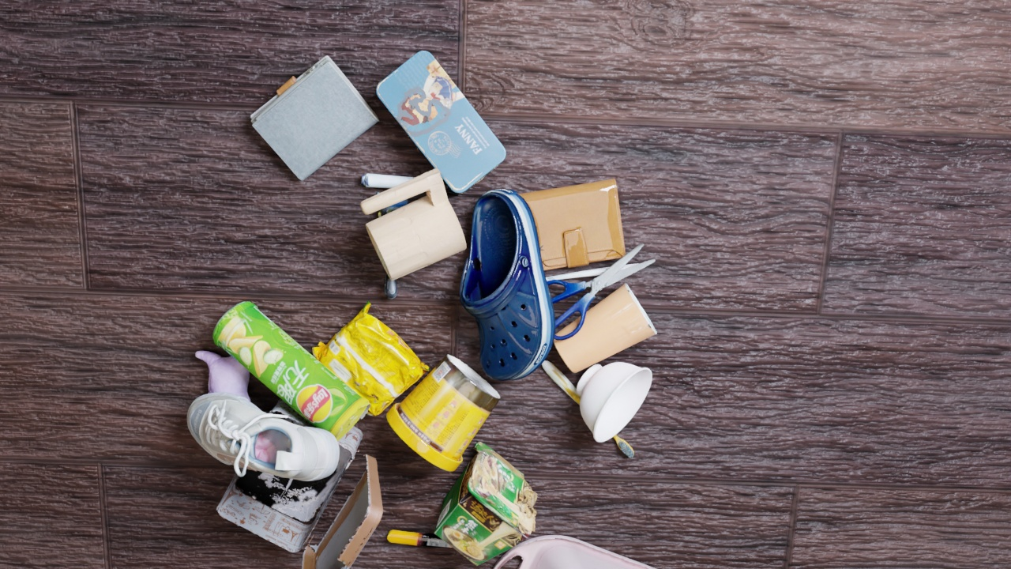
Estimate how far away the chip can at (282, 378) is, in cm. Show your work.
Opposite edges: (223, 314), (354, 426)
True span across the line of sight ≈ 22.5 cm
Span in pixels = √((354 - 223)² + (426 - 314)²) = 172 px
Focal length ≈ 720 px
Depth = focal length × true span / span in pixels = 720 × 22.5 / 172 = 94.2 cm
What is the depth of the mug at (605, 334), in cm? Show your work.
Opposite edges: (561, 359), (642, 307)
True span across the line of sight ≈ 12.8 cm
Span in pixels = √((642 - 561)² + (359 - 307)²) = 96 px
Depth = focal length × true span / span in pixels = 720 × 12.8 / 96 = 96.0 cm
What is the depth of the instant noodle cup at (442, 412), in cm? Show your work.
Opposite edges: (478, 373), (412, 450)
True span across the line of sight ≈ 13.4 cm
Span in pixels = √((478 - 412)² + (450 - 373)²) = 101 px
Depth = focal length × true span / span in pixels = 720 × 13.4 / 101 = 95.5 cm
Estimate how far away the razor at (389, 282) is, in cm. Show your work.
Opposite edges: (399, 202), (387, 299)
True span across the line of sight ≈ 12.9 cm
Span in pixels = √((399 - 387)² + (299 - 202)²) = 98 px
Depth = focal length × true span / span in pixels = 720 × 12.9 / 98 = 94.8 cm
